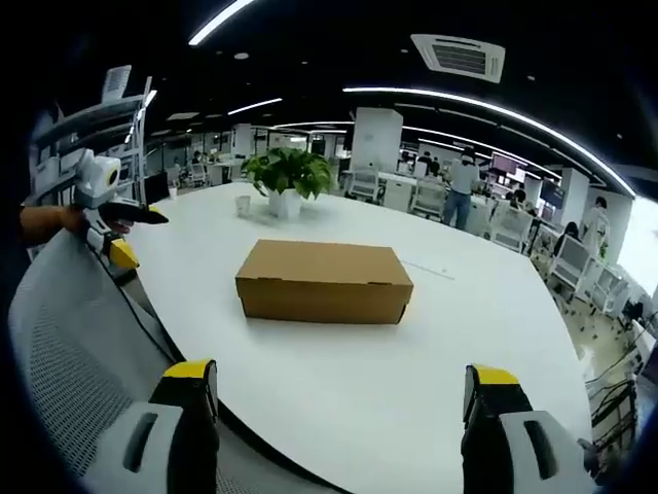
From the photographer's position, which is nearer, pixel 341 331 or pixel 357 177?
pixel 341 331

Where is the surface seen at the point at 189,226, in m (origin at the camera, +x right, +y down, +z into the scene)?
(-0.627, -0.155, 0.743)

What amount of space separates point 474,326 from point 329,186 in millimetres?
727

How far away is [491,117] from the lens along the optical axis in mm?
3294

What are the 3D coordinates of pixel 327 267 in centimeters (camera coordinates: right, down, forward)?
(-2.1, 0.5, 37.7)

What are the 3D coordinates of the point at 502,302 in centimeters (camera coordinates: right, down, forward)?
(44.9, 10.5, 47.4)

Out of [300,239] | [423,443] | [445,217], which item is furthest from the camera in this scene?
[445,217]

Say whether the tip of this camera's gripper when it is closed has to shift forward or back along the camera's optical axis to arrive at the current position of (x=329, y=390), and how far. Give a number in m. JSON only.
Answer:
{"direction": "forward", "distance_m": 0.134}

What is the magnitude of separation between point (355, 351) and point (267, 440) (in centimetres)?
19.5

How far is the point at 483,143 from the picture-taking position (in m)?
4.497

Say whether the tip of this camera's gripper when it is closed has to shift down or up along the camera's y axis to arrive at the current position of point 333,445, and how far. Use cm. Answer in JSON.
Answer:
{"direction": "down", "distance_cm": 15.7}

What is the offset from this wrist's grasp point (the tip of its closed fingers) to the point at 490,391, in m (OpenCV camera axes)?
(0.054, 0.000, -0.063)

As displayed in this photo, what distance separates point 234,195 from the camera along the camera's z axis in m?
1.279

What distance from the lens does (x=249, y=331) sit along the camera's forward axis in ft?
1.107

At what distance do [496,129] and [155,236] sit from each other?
6.687 meters

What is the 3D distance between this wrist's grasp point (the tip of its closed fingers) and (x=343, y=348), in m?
0.220

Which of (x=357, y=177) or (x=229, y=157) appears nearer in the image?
(x=357, y=177)

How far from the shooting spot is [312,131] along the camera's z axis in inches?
208.06

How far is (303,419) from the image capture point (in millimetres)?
218

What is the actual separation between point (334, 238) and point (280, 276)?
41.5cm

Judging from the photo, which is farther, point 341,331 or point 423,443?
point 341,331

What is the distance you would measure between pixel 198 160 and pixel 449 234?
678.7 centimetres

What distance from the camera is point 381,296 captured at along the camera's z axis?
1.169ft

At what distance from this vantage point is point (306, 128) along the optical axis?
5265 mm

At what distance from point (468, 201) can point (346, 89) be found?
129.61 inches

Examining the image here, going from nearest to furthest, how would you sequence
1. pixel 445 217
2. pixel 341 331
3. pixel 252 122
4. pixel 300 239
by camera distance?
pixel 341 331
pixel 300 239
pixel 445 217
pixel 252 122

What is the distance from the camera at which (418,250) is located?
2.362 ft
